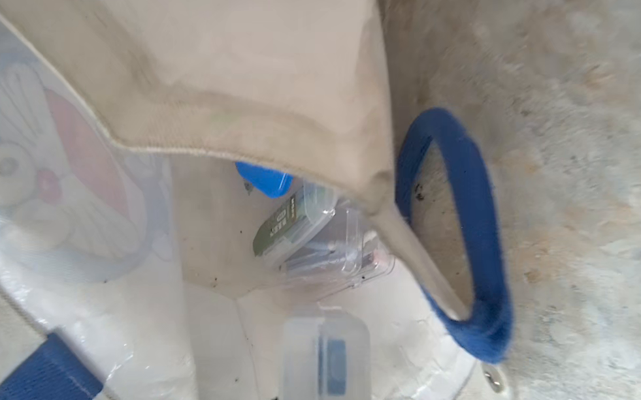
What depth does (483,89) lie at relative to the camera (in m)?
0.257

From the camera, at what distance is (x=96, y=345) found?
219 millimetres

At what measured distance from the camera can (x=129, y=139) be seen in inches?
4.52

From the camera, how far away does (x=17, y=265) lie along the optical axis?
0.194m

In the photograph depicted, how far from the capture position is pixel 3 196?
18.4 centimetres

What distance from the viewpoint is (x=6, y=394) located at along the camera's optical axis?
205mm

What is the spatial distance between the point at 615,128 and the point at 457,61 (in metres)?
0.093

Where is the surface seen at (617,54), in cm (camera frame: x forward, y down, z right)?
(20.3, -6.4, 14.0)

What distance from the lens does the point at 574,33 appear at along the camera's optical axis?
21.4cm

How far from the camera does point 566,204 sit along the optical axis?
23.8cm

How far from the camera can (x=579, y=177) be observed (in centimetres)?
22.9

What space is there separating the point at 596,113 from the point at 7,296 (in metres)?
0.286

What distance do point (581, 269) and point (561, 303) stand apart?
0.024 metres

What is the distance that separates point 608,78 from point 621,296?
0.104 metres

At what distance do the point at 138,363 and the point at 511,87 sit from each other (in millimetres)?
243

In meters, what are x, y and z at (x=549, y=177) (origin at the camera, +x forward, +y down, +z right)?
(0.241, -0.012, 0.126)

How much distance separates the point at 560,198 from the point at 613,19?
0.289 ft

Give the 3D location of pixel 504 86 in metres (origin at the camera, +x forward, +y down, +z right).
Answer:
(0.248, -0.061, 0.105)
